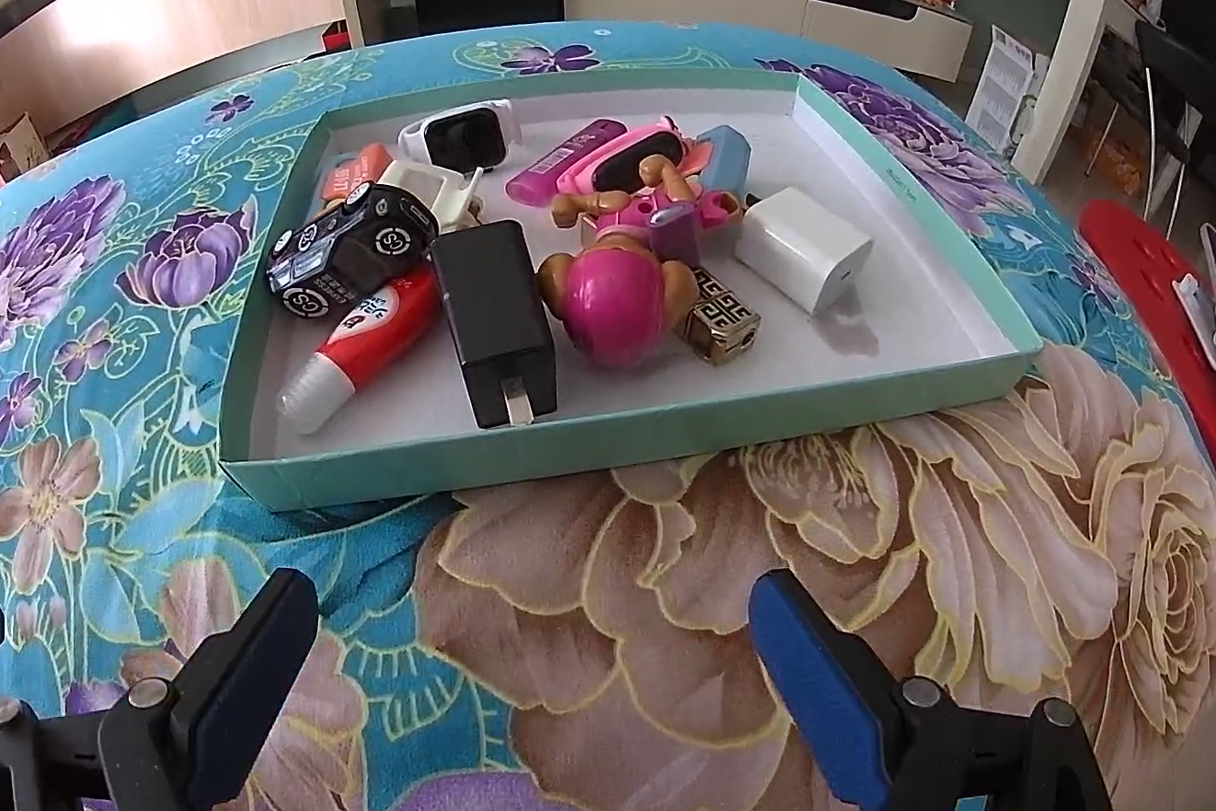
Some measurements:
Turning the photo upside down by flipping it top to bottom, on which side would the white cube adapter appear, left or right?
right
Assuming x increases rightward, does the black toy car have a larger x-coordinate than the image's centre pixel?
no
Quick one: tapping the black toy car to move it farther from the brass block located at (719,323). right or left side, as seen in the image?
right
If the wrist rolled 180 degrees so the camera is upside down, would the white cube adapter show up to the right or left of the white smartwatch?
left
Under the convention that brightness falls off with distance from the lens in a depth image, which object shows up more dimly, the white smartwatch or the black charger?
the white smartwatch
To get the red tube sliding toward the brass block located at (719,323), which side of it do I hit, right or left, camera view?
left
